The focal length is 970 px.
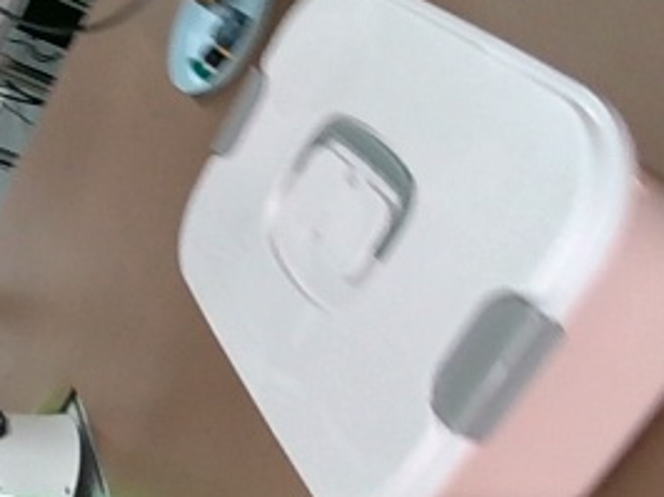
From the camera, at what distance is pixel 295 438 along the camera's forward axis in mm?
492

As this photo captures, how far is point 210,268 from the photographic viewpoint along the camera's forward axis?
0.603 m

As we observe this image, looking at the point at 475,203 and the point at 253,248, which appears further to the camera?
the point at 253,248

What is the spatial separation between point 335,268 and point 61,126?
3.371ft

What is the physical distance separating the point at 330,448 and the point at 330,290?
8.2cm

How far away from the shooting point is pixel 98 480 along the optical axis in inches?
39.16

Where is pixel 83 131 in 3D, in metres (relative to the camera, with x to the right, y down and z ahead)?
(-0.351, -0.166, 1.340)

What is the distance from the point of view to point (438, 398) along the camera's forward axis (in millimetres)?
427

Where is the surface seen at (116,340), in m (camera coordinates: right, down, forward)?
(-0.243, 0.104, 1.063)

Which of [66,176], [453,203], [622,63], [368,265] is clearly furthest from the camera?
[66,176]

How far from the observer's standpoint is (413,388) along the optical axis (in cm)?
44.0

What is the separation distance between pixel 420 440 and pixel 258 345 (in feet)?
0.460

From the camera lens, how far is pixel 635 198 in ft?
1.323

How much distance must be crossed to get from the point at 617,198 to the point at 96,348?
32.00 inches

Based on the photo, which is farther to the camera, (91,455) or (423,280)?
(91,455)

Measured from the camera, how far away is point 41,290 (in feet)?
4.242

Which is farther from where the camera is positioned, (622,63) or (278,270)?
(622,63)

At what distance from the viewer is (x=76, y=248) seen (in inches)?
48.69

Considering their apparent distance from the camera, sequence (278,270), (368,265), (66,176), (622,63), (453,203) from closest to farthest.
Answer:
(453,203) → (368,265) → (278,270) → (622,63) → (66,176)

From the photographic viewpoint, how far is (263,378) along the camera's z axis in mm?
527

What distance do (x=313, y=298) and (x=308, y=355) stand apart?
3.1 centimetres

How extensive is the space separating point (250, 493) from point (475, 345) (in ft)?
1.387

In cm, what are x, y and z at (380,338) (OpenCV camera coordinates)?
(2.2, 4.3, 46.4)
